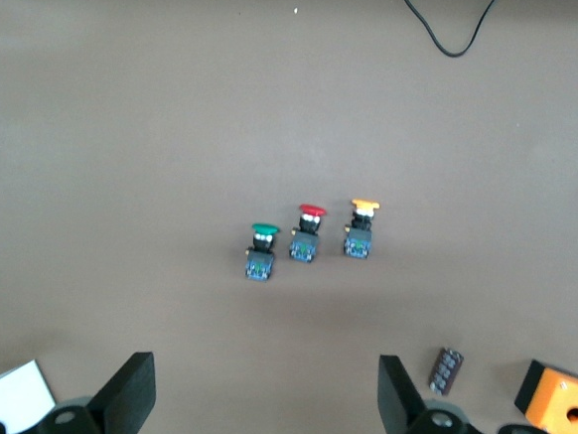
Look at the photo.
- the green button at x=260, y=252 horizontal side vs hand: Left
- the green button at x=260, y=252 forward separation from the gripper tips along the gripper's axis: 38.1 cm
